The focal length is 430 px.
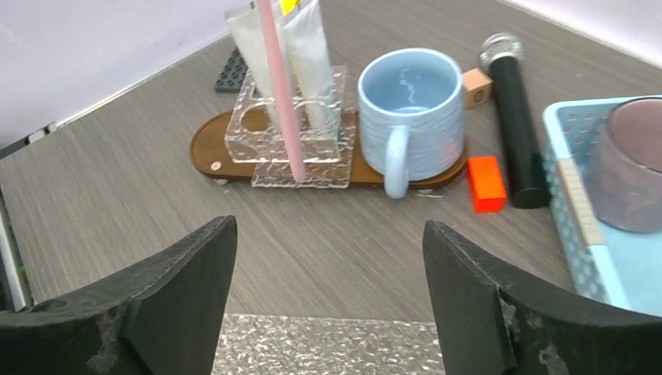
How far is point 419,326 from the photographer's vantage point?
0.358 m

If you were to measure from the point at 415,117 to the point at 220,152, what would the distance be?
0.232 m

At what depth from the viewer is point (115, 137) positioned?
56.2 cm

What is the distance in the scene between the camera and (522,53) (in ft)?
1.623

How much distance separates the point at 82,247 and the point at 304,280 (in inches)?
9.88

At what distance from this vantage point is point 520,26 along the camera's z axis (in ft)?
1.903

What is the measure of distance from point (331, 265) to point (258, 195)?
0.121 meters

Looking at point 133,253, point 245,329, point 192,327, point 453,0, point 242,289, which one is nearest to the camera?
point 192,327

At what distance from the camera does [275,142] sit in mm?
374

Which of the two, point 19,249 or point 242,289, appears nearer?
point 242,289

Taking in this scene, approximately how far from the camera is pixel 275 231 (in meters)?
0.436

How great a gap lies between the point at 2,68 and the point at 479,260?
712mm

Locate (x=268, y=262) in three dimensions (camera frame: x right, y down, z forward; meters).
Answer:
(-0.060, 0.073, 0.416)

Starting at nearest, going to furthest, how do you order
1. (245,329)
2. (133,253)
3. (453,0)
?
1. (245,329)
2. (133,253)
3. (453,0)

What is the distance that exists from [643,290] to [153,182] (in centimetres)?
49.8

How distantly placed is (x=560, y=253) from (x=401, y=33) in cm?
37.8

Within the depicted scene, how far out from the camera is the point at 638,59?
508 millimetres

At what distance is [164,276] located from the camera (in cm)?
9.3

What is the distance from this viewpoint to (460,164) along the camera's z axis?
420mm

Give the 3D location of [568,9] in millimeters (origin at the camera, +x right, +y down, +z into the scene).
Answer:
(324, -243, 571)

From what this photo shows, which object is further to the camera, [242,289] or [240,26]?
[242,289]

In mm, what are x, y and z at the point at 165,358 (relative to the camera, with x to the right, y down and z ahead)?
(-35, 37, 92)

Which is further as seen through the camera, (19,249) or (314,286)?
(19,249)
